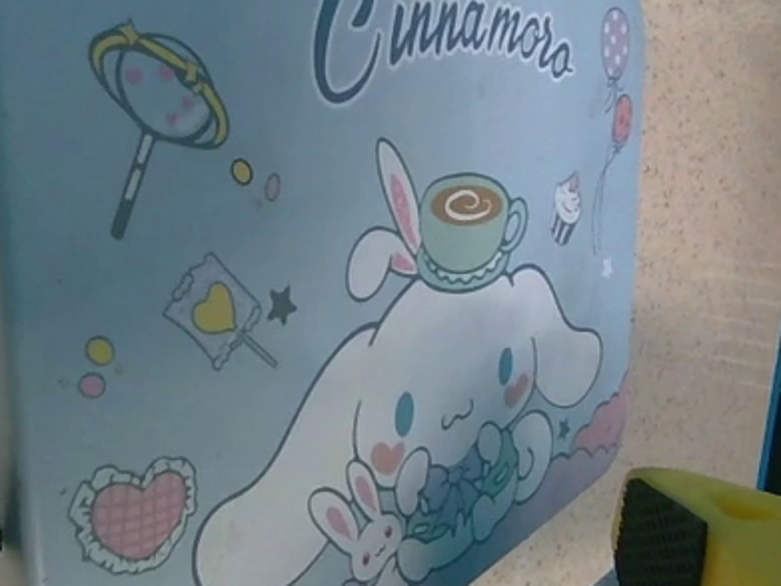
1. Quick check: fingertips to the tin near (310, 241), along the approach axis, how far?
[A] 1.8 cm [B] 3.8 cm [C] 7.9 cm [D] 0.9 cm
B
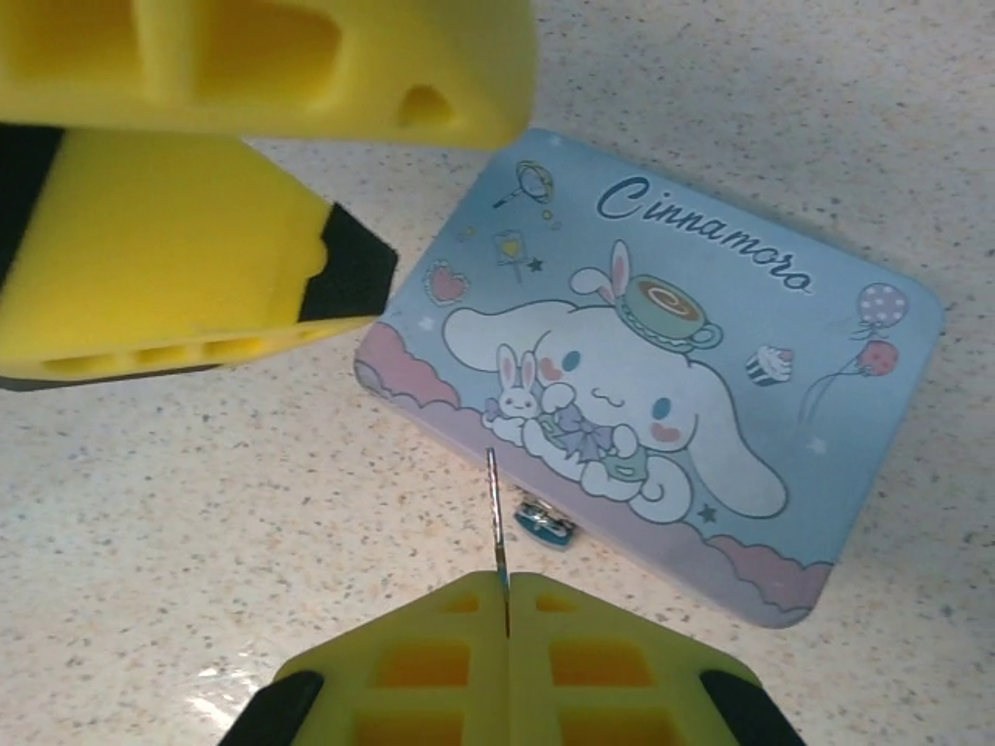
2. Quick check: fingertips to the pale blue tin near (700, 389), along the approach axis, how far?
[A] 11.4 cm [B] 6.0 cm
A
